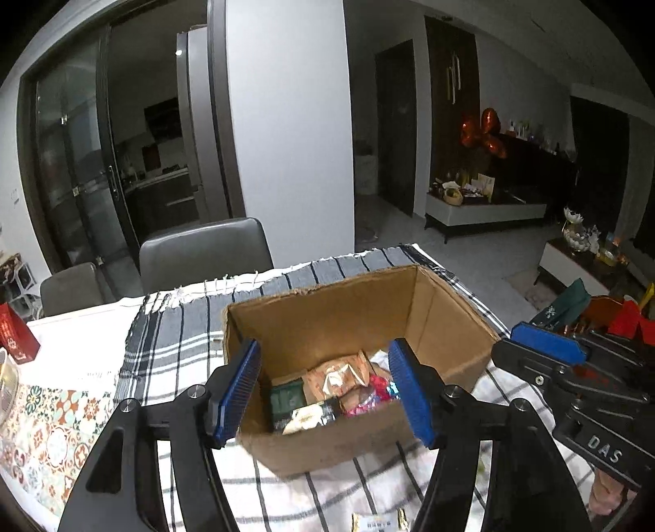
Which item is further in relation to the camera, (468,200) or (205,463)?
(468,200)

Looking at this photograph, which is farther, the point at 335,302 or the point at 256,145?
the point at 256,145

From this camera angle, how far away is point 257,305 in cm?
25.2

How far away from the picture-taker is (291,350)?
1.003 ft

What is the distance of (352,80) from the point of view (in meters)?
2.634

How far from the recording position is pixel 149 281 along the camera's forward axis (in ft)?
1.822

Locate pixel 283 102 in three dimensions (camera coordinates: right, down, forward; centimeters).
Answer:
(-19.4, -83.9, 97.5)

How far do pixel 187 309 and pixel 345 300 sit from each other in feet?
1.233

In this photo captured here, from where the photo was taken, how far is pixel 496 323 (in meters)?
0.385

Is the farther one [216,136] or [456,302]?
[216,136]

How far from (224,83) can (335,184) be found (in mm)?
802

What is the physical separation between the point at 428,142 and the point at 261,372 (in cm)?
251.6

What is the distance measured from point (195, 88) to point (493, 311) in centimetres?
225.2

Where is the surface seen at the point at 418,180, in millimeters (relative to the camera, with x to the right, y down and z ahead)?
(1004, -1052, 2428)

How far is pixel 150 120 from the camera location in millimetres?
2196

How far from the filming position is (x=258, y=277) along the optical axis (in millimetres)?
564

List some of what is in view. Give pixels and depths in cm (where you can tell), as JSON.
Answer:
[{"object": "bench", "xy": [82, 327]}, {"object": "red packet", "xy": [14, 338]}, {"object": "cardboard box", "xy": [328, 311], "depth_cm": 28.6}, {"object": "grey-and-white checked cloth", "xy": [172, 344], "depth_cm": 39.8}]

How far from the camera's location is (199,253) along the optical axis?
583mm
